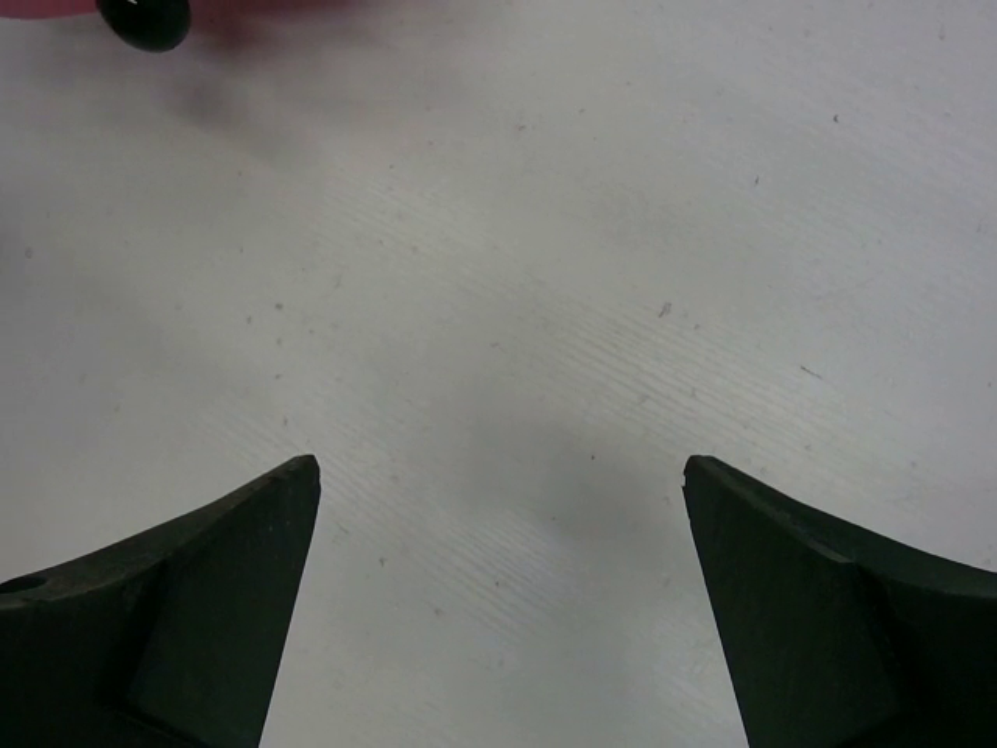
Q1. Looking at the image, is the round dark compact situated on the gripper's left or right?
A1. Left.

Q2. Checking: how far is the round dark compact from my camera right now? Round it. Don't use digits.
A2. Twenty-two centimetres.

